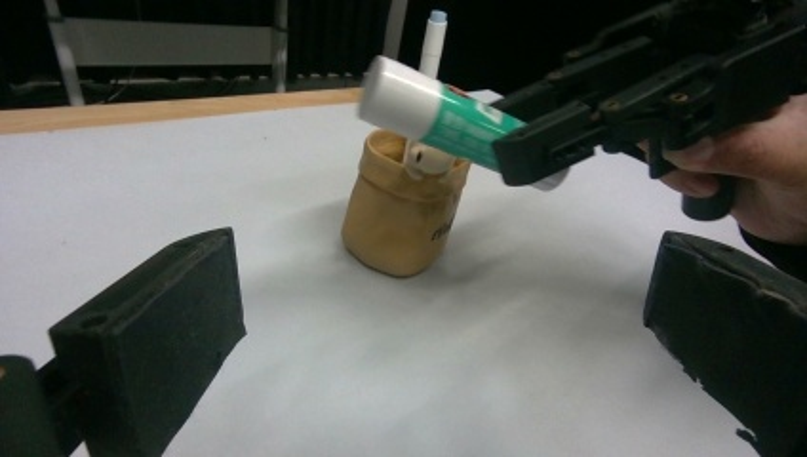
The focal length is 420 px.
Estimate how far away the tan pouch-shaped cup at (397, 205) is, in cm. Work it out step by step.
True size ~ 6.7 cm
Edges: (353, 191), (451, 222)
Apparent size = sqrt((451 - 353)**2 + (222 - 191)**2) = 103 px
Distance from the camera = focal length * true size / apparent size = 420 * 6.7 / 103 = 27.3 cm
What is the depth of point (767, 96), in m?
0.157
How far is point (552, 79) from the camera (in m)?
0.200
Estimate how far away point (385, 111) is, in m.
0.160
